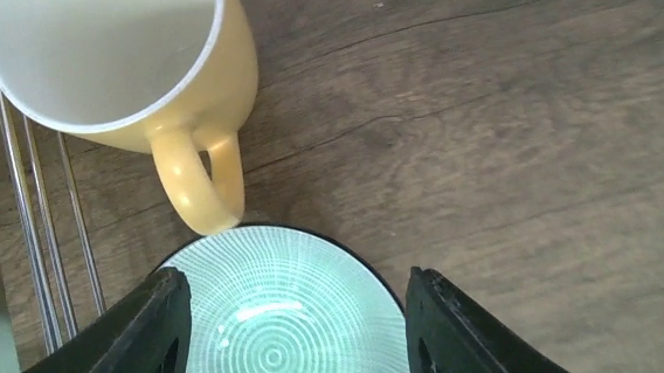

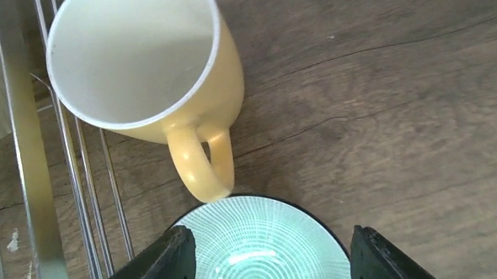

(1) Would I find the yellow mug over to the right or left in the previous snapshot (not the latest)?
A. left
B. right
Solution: A.
